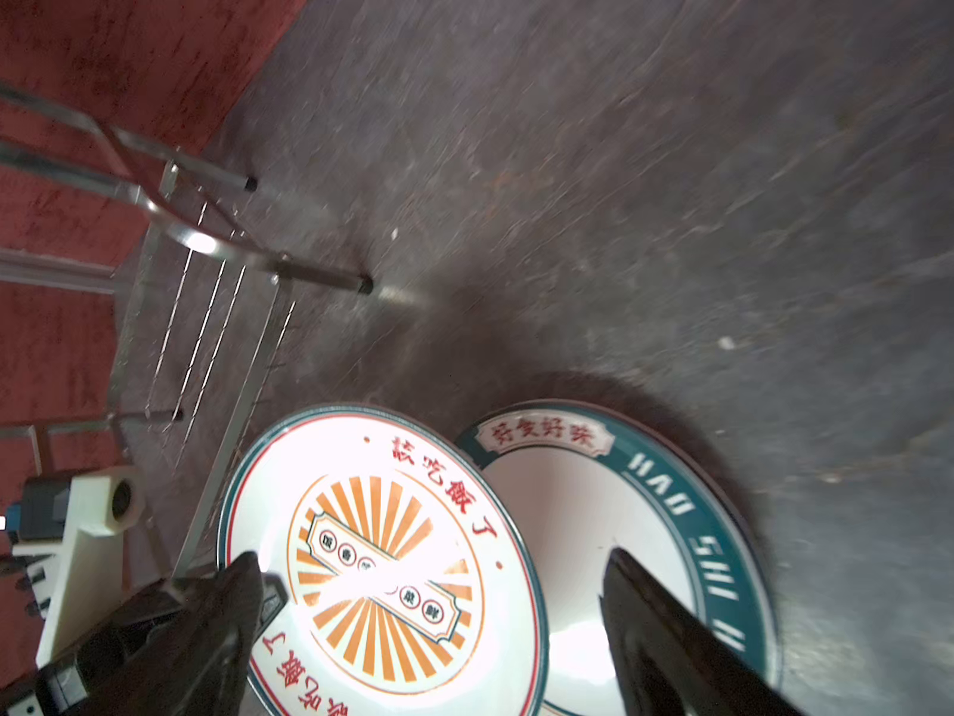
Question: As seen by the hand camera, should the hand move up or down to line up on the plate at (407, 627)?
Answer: Shift down, then it points at the plate at (407, 627).

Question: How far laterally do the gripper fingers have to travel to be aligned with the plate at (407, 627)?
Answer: I'd say 8 millimeters left.

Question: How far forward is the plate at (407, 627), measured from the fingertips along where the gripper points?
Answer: Estimated 66 millimeters.

